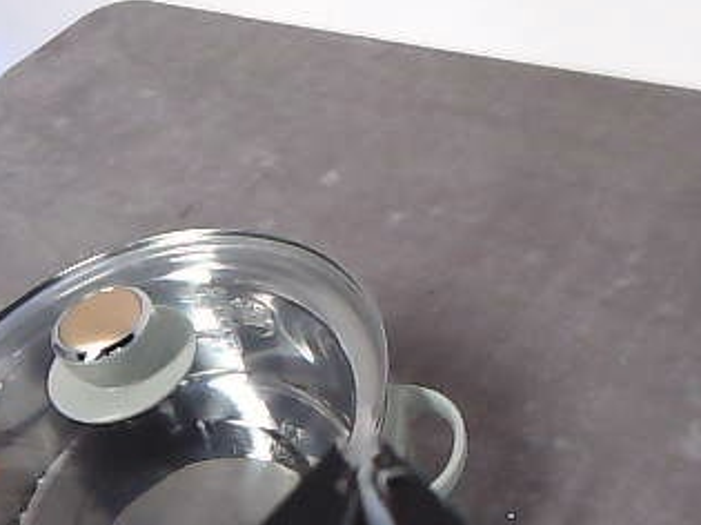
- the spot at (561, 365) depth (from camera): 62.2 centimeters
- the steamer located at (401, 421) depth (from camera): 46.0 centimeters
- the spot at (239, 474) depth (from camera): 58.9 centimeters
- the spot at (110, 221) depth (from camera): 81.6 centimeters
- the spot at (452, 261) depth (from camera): 71.0 centimeters
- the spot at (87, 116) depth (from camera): 94.5 centimeters
